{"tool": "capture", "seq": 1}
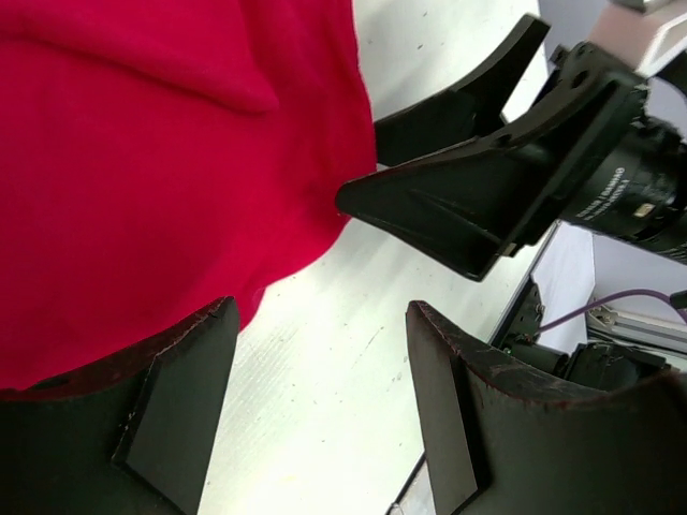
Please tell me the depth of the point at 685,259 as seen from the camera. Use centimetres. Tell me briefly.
It's 22.3 centimetres away.
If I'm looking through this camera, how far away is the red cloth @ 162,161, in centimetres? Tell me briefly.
It's roughly 17.9 centimetres from the lens.
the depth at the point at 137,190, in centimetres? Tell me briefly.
It's about 17.4 centimetres away.
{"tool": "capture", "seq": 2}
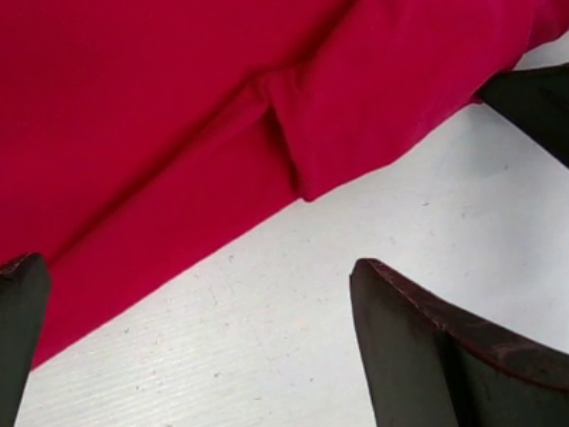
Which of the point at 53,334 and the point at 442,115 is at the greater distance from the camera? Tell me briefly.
The point at 442,115, it's more distant.
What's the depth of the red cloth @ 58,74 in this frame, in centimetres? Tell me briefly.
About 21.3 centimetres from the camera.
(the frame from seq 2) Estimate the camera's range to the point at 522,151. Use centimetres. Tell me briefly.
Close to 41.0 centimetres.
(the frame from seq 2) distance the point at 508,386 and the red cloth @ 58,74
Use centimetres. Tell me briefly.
~19.9 centimetres
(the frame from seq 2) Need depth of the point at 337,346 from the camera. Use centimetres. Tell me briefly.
Depth: 35.9 centimetres.
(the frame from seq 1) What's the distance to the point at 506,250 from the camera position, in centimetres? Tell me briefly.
21.3 centimetres from the camera.
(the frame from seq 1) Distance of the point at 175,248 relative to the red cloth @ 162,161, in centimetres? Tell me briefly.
Roughly 3.8 centimetres in a straight line.
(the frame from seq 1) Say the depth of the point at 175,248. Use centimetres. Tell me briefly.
The depth is 19.0 centimetres.
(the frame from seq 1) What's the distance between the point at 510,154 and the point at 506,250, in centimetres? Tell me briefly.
approx 6.1 centimetres
